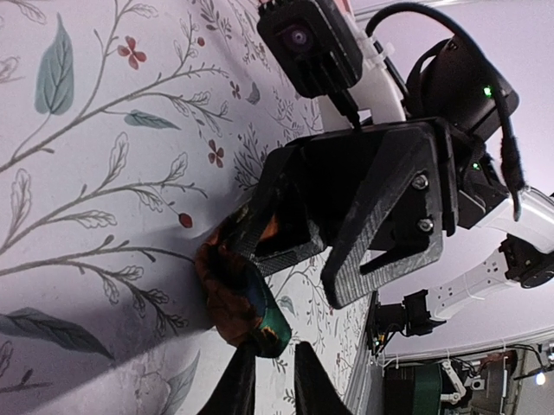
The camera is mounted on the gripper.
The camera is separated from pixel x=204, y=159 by 5 in.
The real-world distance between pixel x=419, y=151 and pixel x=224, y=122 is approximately 4 in.
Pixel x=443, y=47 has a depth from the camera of 6 in.
